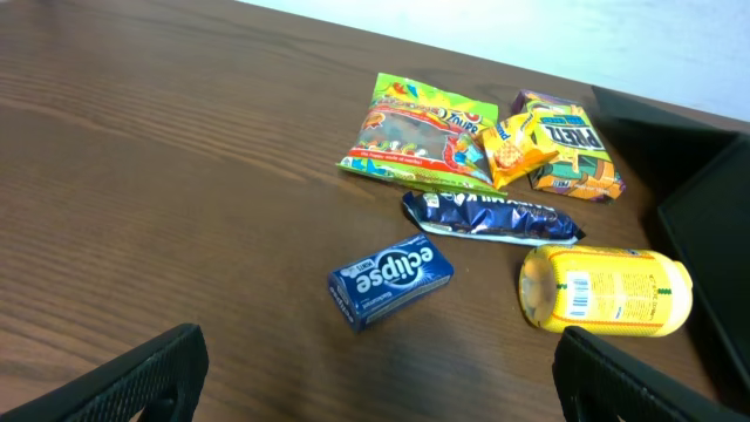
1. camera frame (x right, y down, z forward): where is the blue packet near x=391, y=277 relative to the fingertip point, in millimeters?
(10, 9, 153)
